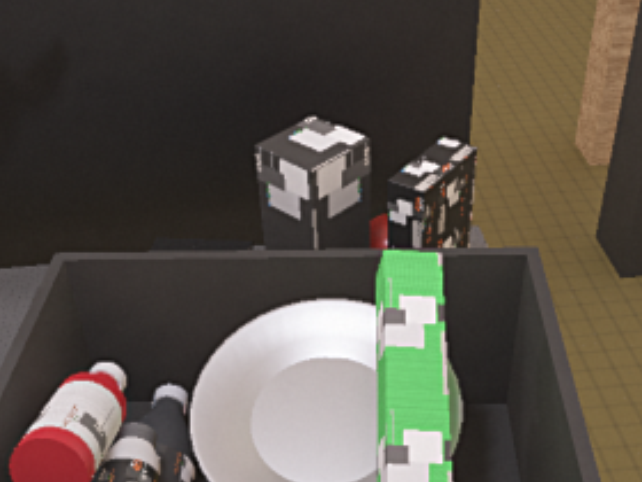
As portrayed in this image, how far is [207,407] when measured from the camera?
0.630 metres

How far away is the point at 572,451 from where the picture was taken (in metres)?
0.534

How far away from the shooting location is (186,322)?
750 millimetres

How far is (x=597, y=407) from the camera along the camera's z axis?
1.897 metres

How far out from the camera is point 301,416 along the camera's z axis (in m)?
0.635
